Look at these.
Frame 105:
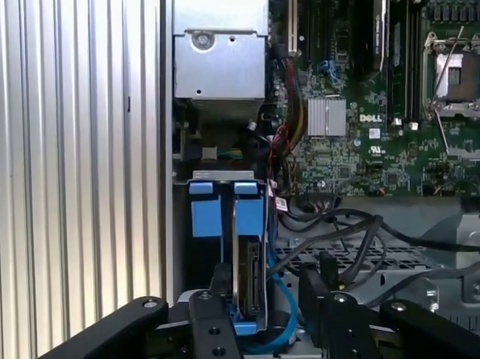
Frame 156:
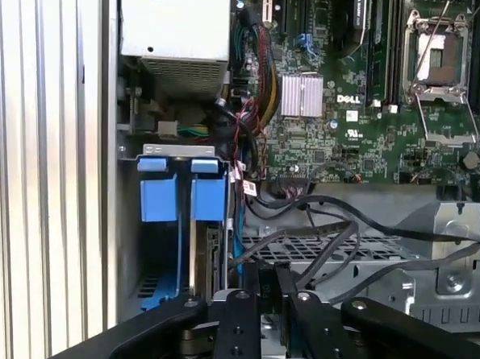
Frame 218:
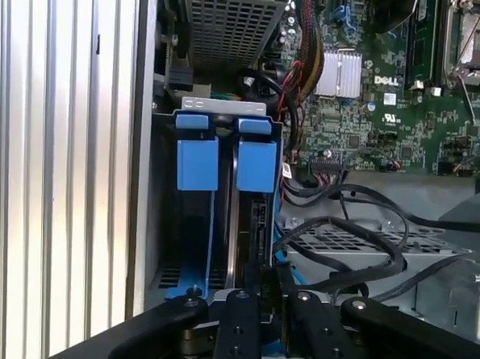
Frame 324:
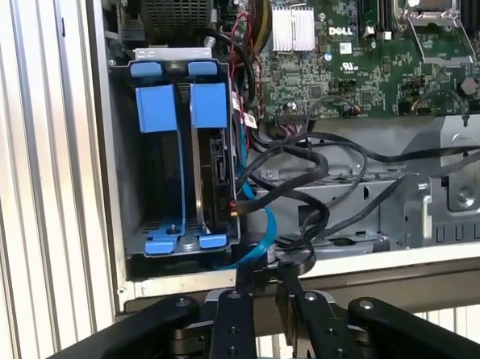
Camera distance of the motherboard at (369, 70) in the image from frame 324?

34.8 centimeters

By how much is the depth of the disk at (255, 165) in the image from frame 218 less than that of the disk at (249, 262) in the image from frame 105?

7.2 centimeters

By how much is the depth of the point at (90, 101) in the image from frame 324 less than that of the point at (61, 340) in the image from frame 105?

4.9 centimeters

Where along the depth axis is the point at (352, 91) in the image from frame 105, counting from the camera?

37.1 centimeters

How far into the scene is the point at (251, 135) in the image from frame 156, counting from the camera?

26.5 centimeters

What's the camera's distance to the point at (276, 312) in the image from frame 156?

12.4 centimeters

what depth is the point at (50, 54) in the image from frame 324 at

31.3 centimeters

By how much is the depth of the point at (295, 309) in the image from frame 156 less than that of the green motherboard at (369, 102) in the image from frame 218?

21.7 centimeters

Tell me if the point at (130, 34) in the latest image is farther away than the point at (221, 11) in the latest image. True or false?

false

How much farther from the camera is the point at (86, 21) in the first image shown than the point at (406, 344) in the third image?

27.9 centimeters

